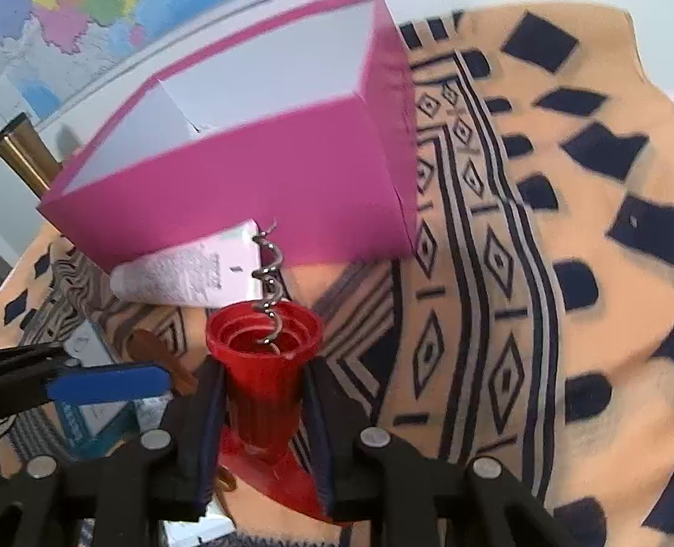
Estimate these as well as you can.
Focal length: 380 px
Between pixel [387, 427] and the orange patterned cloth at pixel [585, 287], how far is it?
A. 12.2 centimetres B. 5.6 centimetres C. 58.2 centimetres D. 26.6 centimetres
A
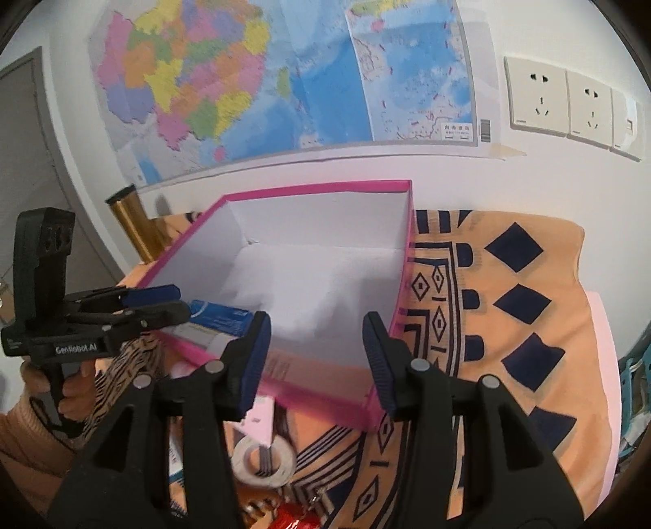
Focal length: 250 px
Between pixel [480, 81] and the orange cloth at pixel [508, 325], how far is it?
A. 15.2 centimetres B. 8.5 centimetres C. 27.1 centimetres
C
